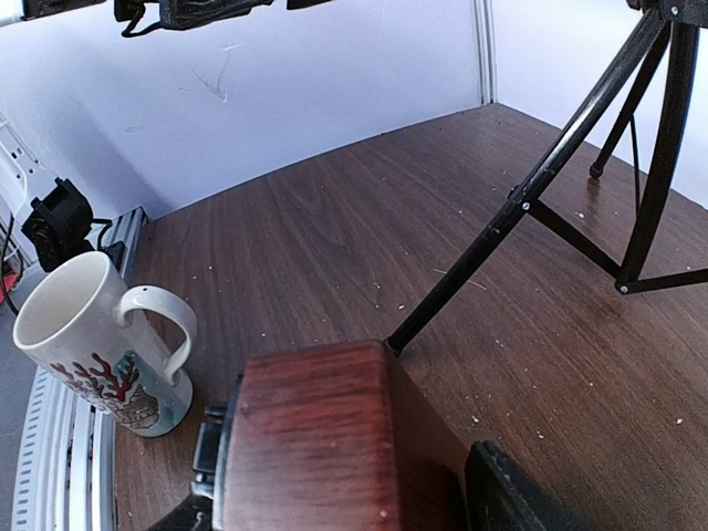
In photo terms, if a rope tied to the mug is pulled leftwards, does the mug move away from the centre or toward the centre? Format: JSON
Answer: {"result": "away from the centre"}
If someone looks at a mirrored copy of this photo, which side, left or right, should they search for the mug? Format: JSON
Answer: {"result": "right"}
